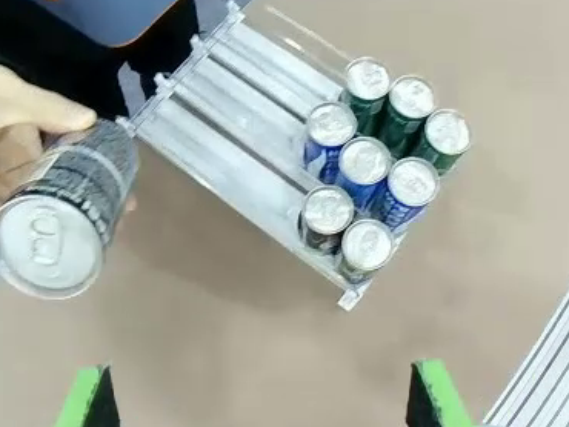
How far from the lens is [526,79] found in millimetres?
735

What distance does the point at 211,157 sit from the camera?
70.1cm

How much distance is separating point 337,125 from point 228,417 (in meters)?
0.359

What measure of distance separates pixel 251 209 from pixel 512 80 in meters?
0.416

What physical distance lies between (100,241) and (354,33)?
620mm

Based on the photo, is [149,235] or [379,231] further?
[149,235]

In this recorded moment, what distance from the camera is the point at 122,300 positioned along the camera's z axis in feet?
2.166

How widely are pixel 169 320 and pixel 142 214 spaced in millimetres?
140

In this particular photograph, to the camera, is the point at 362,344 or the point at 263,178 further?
the point at 263,178

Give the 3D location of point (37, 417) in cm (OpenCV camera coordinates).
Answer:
(-31.1, 26.1, 62.1)

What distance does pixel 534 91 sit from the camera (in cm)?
72.9

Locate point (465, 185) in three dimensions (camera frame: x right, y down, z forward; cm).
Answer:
(23.5, -3.6, 69.4)

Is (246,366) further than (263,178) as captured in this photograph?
No

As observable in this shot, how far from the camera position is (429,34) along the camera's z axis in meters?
0.752

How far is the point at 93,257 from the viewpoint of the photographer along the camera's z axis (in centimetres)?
22.5

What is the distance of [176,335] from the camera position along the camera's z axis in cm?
64.9

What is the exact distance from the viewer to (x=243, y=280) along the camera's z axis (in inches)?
26.22

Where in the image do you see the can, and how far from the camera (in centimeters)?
[63,215], 21.5 centimeters
